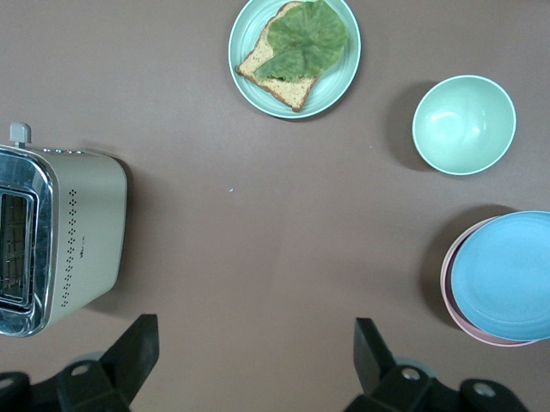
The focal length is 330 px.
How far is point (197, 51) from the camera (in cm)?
53.7
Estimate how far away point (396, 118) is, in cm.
51.3
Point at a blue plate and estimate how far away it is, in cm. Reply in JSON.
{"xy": [501, 266], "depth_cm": 50.6}
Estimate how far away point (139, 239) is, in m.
0.592
